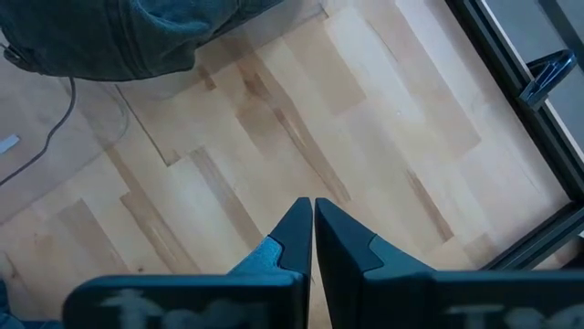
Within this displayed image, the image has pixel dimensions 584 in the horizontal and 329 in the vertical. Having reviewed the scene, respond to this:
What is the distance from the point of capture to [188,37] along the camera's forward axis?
18.3 cm

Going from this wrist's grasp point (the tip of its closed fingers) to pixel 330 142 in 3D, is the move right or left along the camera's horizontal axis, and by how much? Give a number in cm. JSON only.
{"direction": "right", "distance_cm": 3.1}

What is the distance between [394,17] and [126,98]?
0.303 metres

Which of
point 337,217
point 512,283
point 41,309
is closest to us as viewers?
point 512,283

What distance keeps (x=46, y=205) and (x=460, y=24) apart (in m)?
0.483

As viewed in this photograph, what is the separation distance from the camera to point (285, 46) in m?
0.320

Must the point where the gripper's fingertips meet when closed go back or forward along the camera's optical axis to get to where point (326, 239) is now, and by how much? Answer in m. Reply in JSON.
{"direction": "back", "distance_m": 0.022}

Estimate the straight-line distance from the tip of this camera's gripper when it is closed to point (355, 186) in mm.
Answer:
216

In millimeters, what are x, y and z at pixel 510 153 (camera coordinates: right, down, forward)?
(248, -14, 333)

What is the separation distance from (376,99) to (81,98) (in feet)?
1.013

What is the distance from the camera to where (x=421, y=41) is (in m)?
0.332

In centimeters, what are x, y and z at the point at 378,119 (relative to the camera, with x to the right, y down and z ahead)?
(9.4, -5.1, 32.4)

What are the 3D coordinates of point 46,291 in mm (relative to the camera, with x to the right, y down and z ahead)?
(-242, 124, 290)

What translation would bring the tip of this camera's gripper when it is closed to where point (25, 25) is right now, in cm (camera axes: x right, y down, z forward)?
(-16.4, -9.9, 6.0)

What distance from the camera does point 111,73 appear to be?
19.9 cm

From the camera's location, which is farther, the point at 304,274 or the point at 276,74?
the point at 276,74

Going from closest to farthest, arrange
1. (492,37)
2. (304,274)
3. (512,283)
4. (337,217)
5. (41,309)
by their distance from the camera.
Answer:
(512,283) < (304,274) < (337,217) < (41,309) < (492,37)

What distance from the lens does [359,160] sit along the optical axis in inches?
12.59

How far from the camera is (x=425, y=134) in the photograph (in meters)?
0.327

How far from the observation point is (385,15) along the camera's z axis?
33.0 centimetres

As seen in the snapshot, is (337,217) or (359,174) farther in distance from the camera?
(359,174)

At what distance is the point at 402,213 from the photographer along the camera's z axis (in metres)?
0.320

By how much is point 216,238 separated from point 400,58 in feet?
0.910

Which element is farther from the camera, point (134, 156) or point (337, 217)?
point (134, 156)

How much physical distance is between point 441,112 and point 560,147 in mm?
135

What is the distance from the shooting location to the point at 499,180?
0.330 m

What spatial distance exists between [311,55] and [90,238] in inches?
11.68
